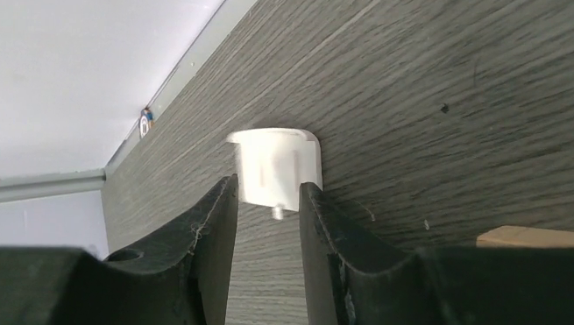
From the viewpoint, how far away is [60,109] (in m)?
0.34

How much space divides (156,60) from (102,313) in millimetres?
280

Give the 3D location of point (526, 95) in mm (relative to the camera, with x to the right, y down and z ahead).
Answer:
(55, -16, 89)

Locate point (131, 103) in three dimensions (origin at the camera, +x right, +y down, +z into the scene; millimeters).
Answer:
(-152, -58, 364)

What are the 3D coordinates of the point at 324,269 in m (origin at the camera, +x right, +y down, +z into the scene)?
(0.007, 0.021, 0.075)

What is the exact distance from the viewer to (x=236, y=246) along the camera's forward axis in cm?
21.4

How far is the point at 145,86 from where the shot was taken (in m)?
0.33

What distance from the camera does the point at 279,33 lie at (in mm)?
162

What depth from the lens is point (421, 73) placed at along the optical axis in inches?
4.31

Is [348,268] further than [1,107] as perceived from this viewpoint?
No

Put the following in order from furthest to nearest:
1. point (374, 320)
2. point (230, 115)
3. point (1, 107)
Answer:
point (1, 107)
point (230, 115)
point (374, 320)

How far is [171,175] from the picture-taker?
291mm

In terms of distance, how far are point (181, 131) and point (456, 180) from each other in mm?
204

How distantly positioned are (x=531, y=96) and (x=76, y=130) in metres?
0.43

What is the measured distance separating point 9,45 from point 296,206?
211 millimetres

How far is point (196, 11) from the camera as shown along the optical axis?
23.6cm

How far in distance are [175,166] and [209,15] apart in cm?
11.2

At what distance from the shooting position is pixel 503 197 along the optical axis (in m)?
0.10

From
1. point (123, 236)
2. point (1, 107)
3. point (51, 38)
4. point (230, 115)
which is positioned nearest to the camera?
point (230, 115)

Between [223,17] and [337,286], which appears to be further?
[223,17]

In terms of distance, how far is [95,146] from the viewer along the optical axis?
0.48m

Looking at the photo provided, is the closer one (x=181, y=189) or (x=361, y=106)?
(x=361, y=106)
